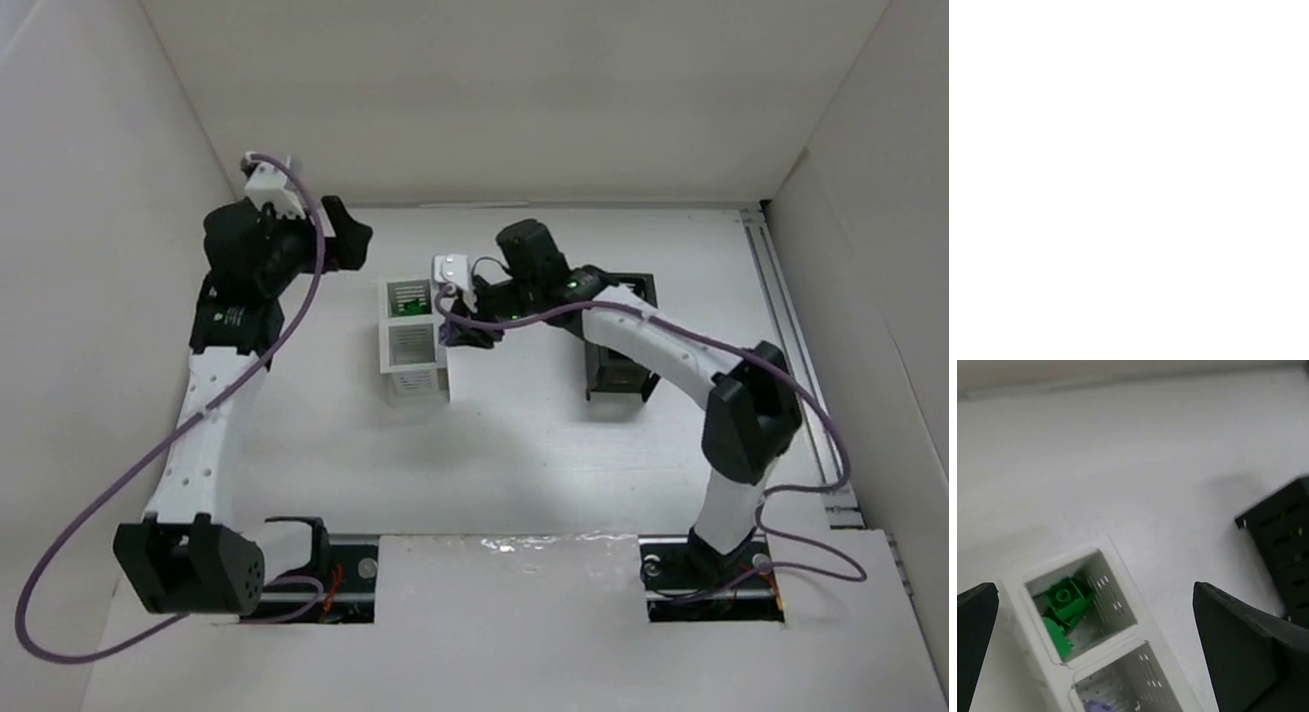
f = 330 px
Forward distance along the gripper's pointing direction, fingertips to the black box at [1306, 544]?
Around 0.192 meters to go.
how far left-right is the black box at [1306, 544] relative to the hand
Best guess: 0.265 meters right.
